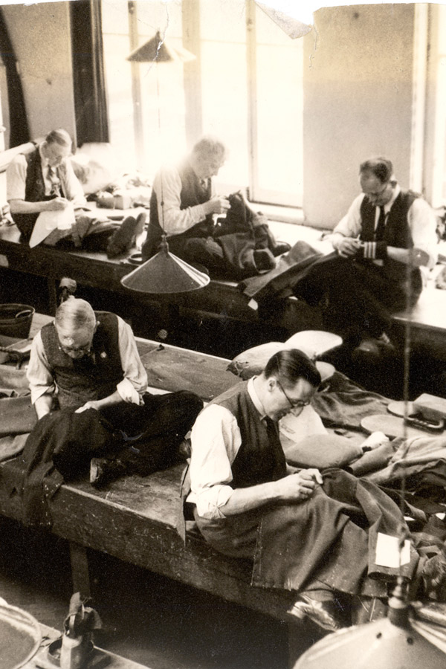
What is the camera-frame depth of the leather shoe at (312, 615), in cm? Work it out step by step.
Edge pixels: (292, 606), (343, 625)
Actual span across the line of sight: about 23.7 cm
Span in pixels = sqrt((343 - 292)^2 + (625 - 606)^2) = 54 px
Focal length: about 880 px
Depth = focal length * actual span / span in pixels = 880 * 23.7 / 54 = 386.2 cm
